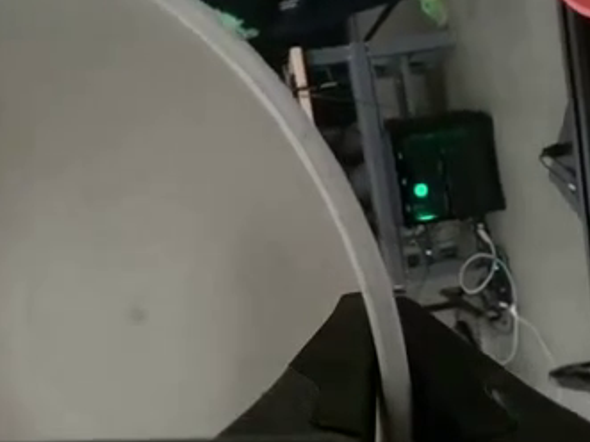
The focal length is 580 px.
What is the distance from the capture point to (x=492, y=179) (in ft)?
7.317

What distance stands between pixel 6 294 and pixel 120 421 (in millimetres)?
42

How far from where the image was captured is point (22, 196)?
138mm

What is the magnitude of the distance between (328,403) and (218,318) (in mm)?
69

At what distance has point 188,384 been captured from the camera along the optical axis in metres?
0.135

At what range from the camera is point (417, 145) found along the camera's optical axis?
86.39 inches

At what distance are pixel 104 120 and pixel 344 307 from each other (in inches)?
2.51

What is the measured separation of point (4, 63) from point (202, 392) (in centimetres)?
8.1

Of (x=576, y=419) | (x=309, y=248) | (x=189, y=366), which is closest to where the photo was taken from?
(x=576, y=419)

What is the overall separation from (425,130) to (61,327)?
2.161 meters

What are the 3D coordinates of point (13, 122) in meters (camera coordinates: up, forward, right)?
(0.021, 0.127, -0.060)

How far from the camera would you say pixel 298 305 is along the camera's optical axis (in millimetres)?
116

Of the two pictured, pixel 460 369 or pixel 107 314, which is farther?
pixel 107 314

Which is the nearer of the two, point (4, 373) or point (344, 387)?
point (344, 387)

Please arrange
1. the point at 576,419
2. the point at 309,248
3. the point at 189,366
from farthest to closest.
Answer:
the point at 189,366, the point at 309,248, the point at 576,419

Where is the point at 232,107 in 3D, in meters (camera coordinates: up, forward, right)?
(0.021, 0.106, -0.011)

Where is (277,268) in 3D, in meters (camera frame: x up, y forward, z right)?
(-0.010, 0.117, -0.003)

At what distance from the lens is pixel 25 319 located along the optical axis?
0.478 feet

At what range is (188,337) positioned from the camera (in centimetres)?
13.5

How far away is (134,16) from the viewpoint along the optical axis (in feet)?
0.335

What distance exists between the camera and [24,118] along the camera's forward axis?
12.6 cm

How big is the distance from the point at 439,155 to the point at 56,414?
218.2 centimetres

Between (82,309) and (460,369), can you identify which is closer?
(460,369)
